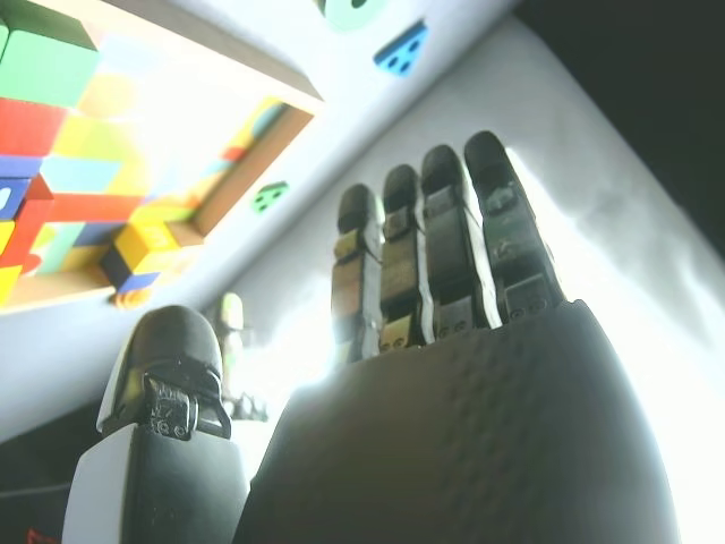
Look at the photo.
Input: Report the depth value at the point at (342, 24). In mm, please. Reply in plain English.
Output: From the lens, the point at (342, 24) is about 255 mm away.
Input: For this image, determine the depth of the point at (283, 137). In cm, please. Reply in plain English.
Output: The camera is separated from the point at (283, 137) by 38.0 cm.
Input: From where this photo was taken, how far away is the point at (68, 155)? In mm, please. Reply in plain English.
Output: The estimated depth of the point at (68, 155) from the camera is 242 mm.
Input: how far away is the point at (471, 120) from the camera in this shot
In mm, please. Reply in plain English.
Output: From the lens, the point at (471, 120) is about 680 mm away.
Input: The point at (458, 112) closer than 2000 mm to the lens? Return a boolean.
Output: true
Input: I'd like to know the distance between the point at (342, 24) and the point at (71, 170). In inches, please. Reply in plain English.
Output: The estimated distance from the point at (71, 170) to the point at (342, 24) is 8.4 in.
